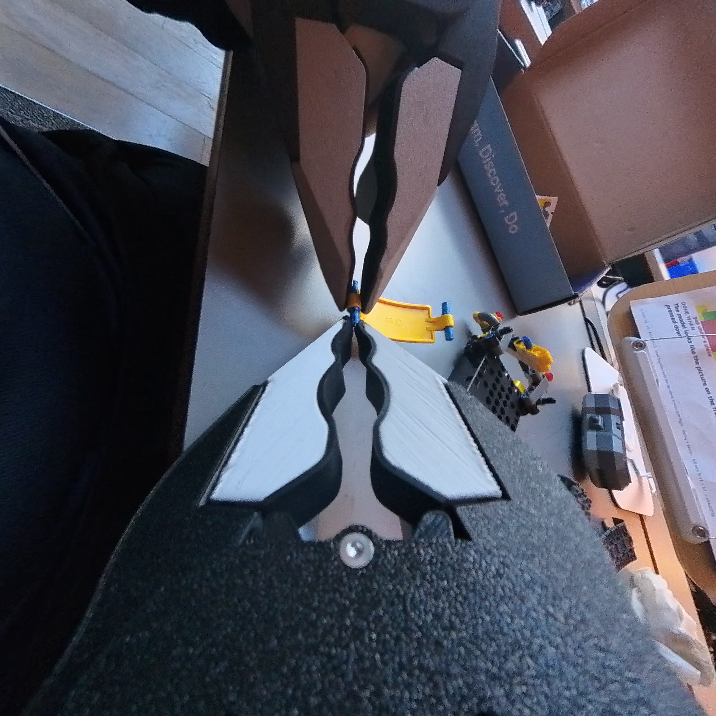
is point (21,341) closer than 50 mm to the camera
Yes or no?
No
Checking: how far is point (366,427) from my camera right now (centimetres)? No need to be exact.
Roughly 16 cm.
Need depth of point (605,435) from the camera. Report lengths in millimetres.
Approximately 313 mm.
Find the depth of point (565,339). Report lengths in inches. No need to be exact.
16 in, roughly.
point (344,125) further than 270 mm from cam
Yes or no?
No
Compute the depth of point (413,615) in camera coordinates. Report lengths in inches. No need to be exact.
About 2 in from the camera.
